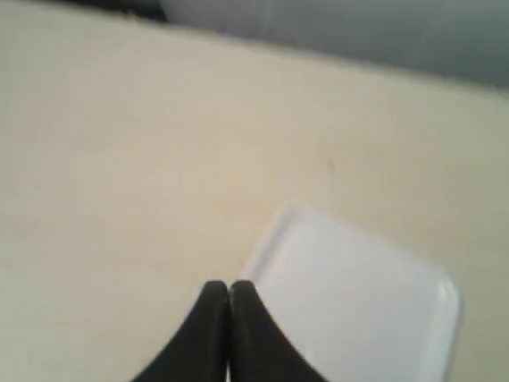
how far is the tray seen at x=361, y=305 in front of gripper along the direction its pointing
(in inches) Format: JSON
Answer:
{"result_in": 9.8}
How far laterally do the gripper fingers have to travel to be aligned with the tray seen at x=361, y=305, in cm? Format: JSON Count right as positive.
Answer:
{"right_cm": 12.5}
